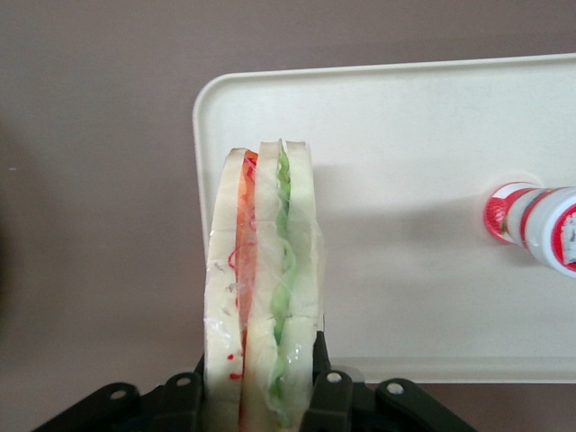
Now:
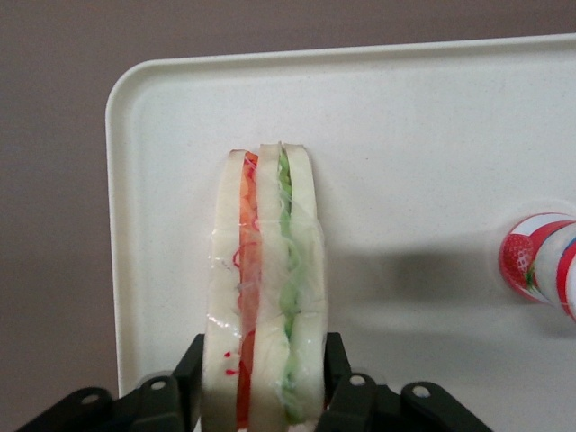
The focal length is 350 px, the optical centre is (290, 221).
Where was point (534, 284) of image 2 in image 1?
[506, 231]
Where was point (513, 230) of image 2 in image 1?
[493, 195]
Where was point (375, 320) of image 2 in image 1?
[397, 261]
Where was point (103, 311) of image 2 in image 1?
[192, 265]
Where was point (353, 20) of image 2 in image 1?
[381, 40]
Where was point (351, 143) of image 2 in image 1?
[380, 134]
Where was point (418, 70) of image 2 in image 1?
[429, 79]
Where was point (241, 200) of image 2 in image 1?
moved
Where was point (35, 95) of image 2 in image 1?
[129, 100]
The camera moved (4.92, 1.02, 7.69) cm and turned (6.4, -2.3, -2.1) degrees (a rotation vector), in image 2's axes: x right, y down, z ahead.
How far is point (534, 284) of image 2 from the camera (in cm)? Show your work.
Same point in image 1: (506, 231)
Lens distortion: small
With the camera's turn undone = (506, 231) rotated by (-6.4, 2.3, 2.1) degrees = (527, 280)
Shift in x = 527 - 534 = -7 px, too small to triangulate
Estimated depth ~ 16.4 cm
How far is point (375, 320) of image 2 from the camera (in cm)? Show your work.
Same point in image 1: (397, 261)
Lens distortion: small
With the camera's turn undone = (397, 261) rotated by (-6.4, 2.3, 2.1) degrees = (413, 306)
Shift in x = 413 - 375 = 38 px
Pixels from centre = 413 - 290 = 123 px
Depth = (focal length * move right - pixels from centre * move ahead) / shift = (350 * 4.92 - 123 * 7.69) / 38 = (1722 - 945.87) / 38 = 776.13 / 38 = 20.4 cm
